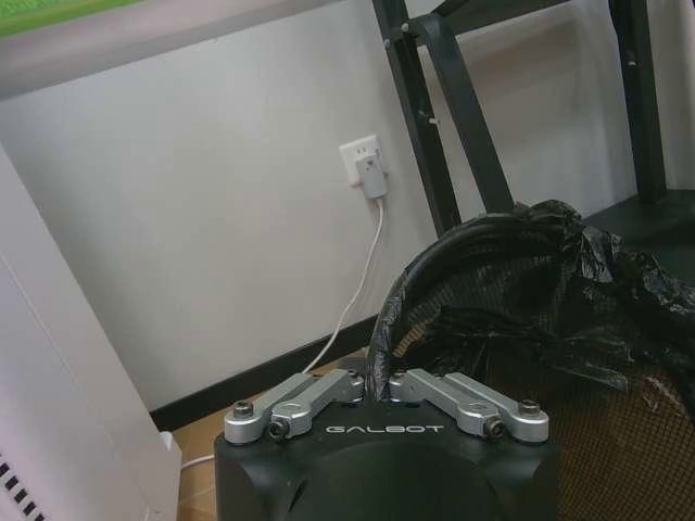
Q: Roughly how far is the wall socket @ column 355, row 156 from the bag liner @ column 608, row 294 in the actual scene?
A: 68.4 centimeters.
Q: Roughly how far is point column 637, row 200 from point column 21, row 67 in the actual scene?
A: 131.1 centimeters.
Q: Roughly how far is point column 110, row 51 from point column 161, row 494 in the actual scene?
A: 71.9 centimeters.
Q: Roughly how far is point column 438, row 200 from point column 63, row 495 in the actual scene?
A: 68.3 centimeters.
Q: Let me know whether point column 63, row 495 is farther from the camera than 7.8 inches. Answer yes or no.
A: Yes.
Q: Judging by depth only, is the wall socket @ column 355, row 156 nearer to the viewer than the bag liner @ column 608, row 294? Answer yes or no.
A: No.
